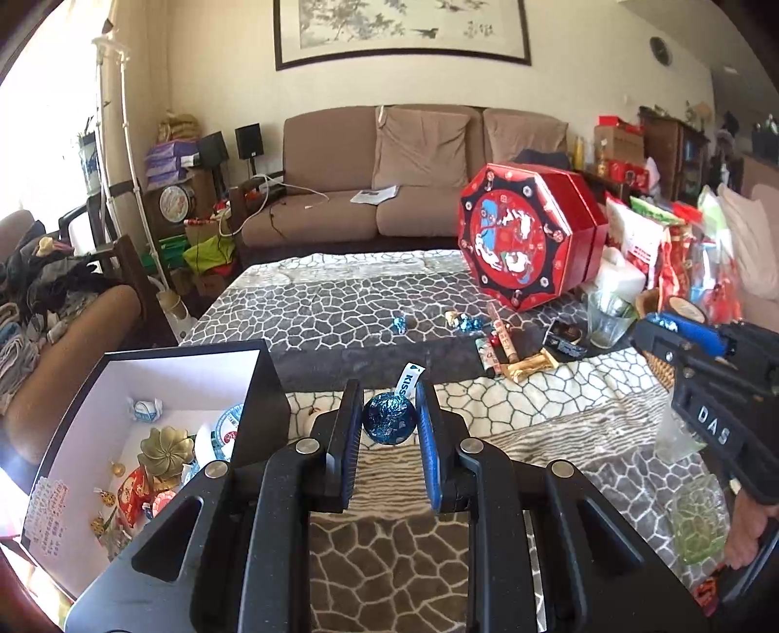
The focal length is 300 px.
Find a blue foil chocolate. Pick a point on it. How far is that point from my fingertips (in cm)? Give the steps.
Where the fingertips would meet: at (386, 391), depth ≈ 13.1 cm
Blue foil chocolate: at (390, 418), depth ≈ 10.2 cm
Ahead = object depth - fingertip depth = 10.2 - 13.1 = -2.9 cm
Right of the fingertips ≈ 0.1 cm
Down from the fingertips ≈ 0.2 cm
Total distance = √(ahead² + right² + down²) = √((-2.9)² + 0.1² + 0.2²) = 2.9 cm
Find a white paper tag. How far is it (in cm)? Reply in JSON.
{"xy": [407, 385], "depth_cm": 11.1}
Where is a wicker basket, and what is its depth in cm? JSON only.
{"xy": [645, 304], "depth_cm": 39.6}
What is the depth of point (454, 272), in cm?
66.5
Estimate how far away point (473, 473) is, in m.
0.070
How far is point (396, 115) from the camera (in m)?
1.384
